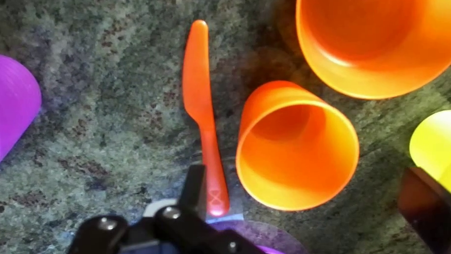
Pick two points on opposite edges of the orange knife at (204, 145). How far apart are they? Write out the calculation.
True size ~ 16.8 cm
Edges: (190, 27), (214, 217)
Size in the image = sqrt((214 - 190)**2 + (217 - 27)**2) = 192 px
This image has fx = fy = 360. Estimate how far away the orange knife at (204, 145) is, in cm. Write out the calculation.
Distance = focal length * true size / size in the image = 360 * 16.8 / 192 = 31.5 cm
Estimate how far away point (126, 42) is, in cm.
27.0
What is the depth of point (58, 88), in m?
0.281
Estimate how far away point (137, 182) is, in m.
0.321
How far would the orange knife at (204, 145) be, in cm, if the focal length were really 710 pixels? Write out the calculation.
Distance = focal length * true size / size in the image = 710 * 16.8 / 192 = 62.1 cm
